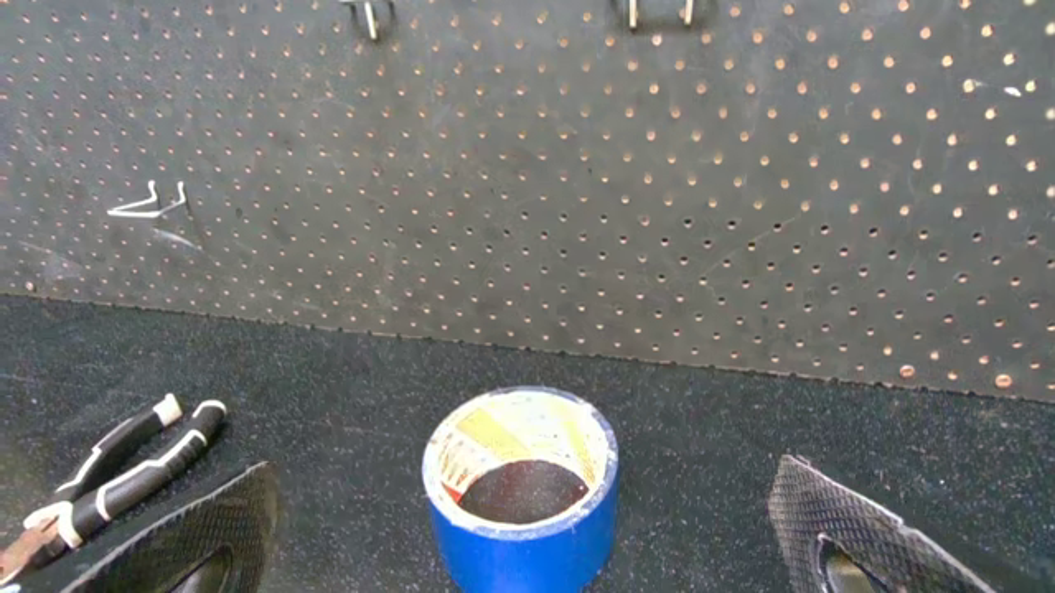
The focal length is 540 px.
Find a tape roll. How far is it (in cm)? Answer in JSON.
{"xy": [521, 452], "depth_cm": 30.3}
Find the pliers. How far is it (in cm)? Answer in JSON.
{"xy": [89, 501], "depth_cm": 28.0}
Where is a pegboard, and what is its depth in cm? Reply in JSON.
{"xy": [737, 190], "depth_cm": 31.4}
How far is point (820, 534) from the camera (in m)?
0.083
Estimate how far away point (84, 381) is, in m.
0.392
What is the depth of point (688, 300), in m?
0.351
